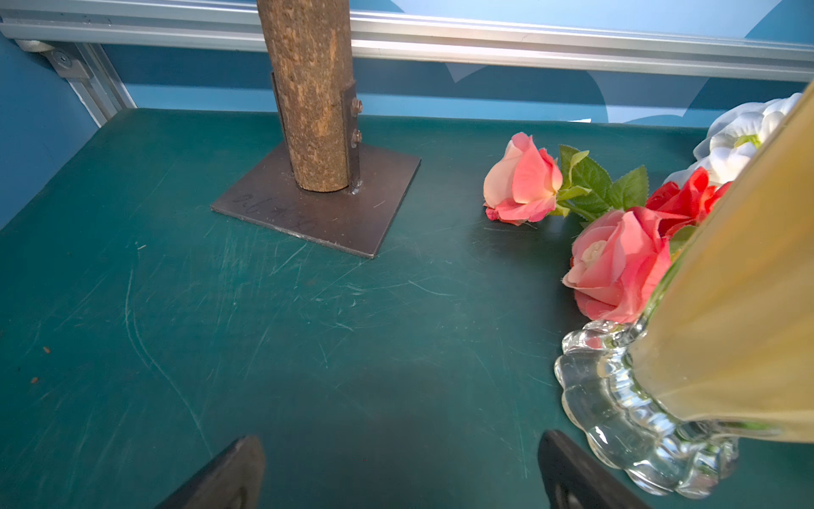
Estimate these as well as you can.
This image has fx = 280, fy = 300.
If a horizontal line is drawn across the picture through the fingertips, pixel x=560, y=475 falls below it.
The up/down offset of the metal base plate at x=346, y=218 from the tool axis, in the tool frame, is 20 millimetres up.
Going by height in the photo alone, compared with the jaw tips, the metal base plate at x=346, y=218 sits higher.
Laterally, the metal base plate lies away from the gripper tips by 45 millimetres left.
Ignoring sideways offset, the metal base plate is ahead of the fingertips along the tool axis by 160 millimetres.
